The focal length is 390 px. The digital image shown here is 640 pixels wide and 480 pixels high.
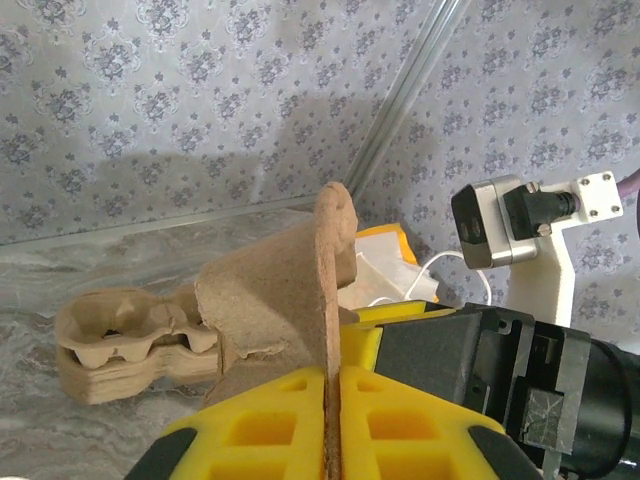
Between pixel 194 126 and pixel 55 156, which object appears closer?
pixel 55 156

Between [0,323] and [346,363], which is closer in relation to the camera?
[346,363]

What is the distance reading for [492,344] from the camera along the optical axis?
0.480 feet

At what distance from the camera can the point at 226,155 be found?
2.365ft

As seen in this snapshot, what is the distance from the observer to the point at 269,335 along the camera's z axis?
0.116 m

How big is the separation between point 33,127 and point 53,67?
8.9cm

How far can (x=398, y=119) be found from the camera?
2.821 feet

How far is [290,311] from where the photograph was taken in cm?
10.8

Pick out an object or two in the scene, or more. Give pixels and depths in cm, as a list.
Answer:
- pulp cup carrier [275,300]: 11.0 cm

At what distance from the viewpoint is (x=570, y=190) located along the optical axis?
0.168 metres

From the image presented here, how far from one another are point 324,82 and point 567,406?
0.678m

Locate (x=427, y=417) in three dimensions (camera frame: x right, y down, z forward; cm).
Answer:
(1.8, 3.1, 6.8)

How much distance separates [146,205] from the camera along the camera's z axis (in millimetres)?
705

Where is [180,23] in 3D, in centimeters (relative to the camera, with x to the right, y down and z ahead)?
(-18.7, -28.2, 50.4)

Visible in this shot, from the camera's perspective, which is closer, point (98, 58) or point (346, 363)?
point (346, 363)

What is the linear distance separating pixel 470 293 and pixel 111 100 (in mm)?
724

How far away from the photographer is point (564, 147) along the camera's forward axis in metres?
0.623

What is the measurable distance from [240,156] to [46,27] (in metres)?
0.353
